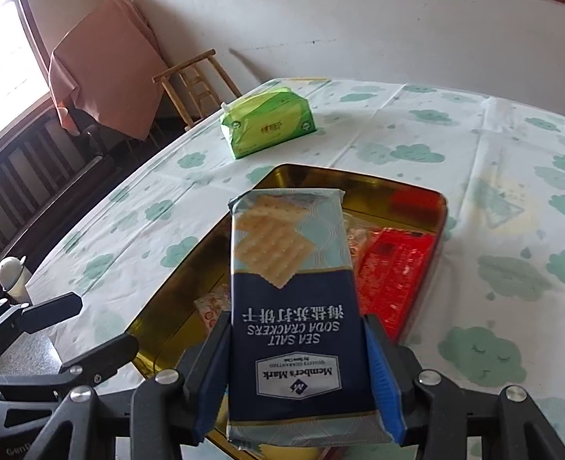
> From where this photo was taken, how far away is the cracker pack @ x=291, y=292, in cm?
Approximately 11.8 centimetres.
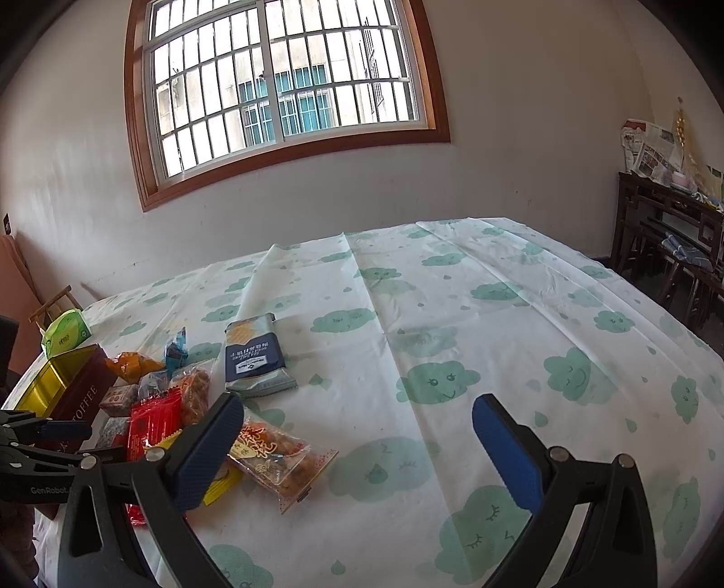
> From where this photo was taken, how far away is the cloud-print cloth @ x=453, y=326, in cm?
Approximately 26.4 centimetres.
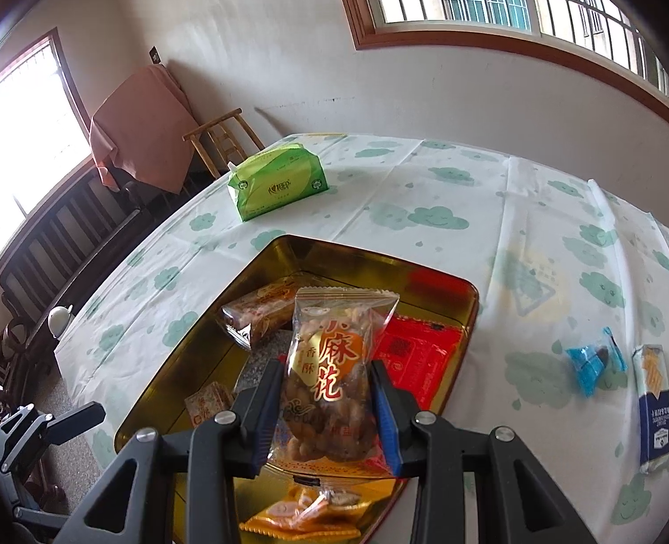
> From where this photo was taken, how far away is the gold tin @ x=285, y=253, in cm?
Approximately 24.5 centimetres.
